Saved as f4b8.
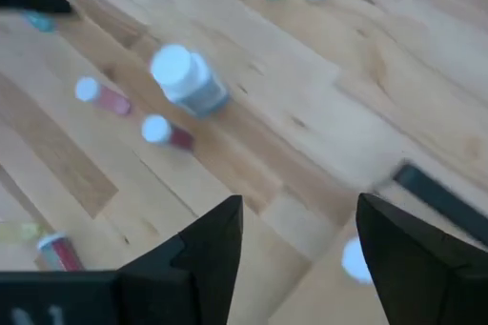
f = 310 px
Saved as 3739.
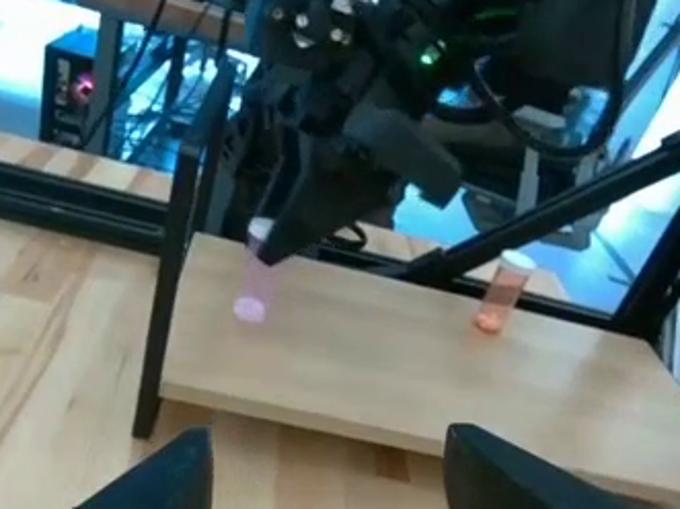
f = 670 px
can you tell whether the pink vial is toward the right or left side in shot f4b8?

left

